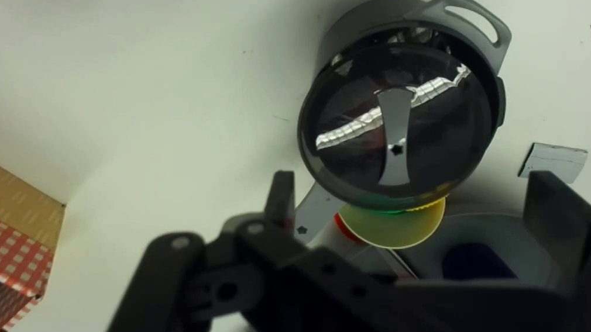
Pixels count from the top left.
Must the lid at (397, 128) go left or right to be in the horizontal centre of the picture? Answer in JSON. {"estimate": "left"}
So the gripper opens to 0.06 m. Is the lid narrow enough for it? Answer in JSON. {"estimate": false}
